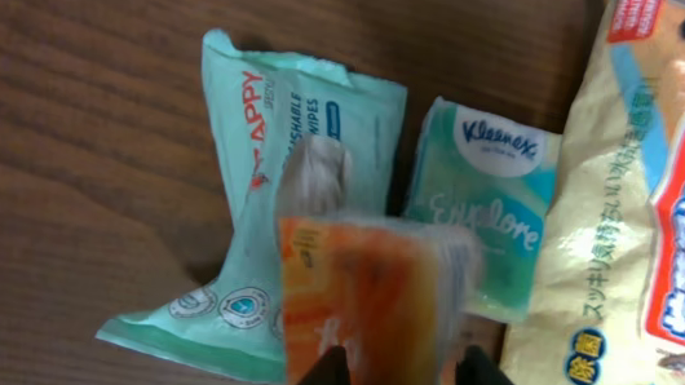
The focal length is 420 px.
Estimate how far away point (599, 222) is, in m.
0.15
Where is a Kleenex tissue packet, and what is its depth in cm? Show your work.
Position in the image: (487, 182)
Edge pixels: (408, 195), (543, 226)
Span in the image = √((543 − 408)² + (226 − 195)²) = 139 px
Real span ≈ 5.1 cm
Depth = focal length × real span / span in the image = 420 × 5.1 / 139 = 15.4 cm
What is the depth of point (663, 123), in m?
0.15
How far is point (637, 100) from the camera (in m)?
0.15
